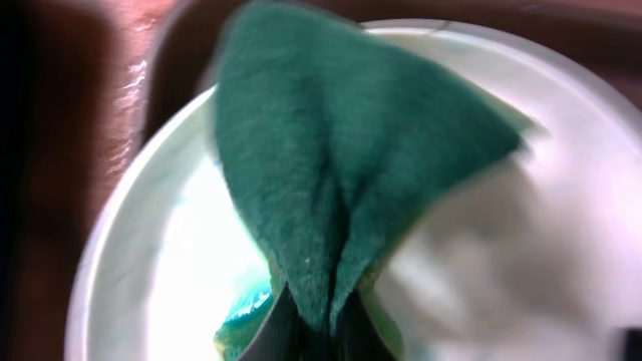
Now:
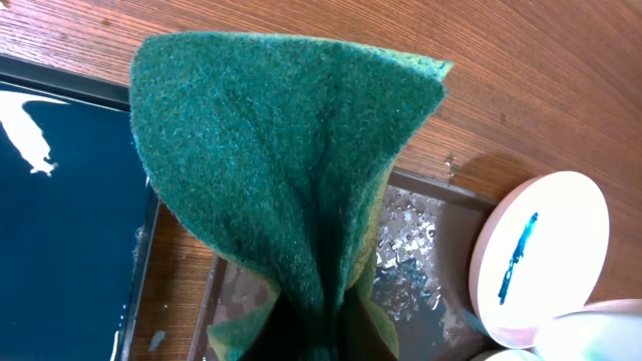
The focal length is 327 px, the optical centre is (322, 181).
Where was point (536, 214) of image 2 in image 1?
out of view
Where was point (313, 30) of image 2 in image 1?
out of view
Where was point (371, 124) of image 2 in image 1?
moved
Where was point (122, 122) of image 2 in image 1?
out of view
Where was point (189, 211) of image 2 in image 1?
moved
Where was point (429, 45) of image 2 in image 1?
out of view
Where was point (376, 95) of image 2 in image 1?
moved
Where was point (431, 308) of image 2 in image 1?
out of view
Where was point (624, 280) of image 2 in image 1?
out of view
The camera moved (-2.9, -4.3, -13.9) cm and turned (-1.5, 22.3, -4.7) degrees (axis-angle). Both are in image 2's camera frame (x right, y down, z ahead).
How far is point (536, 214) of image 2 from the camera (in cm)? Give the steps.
Match in image 1: out of view, so can't triangulate
Depth ≈ 32.8 cm
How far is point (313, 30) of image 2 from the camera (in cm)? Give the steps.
Match in image 1: out of view, so can't triangulate
Depth ≈ 24.5 cm
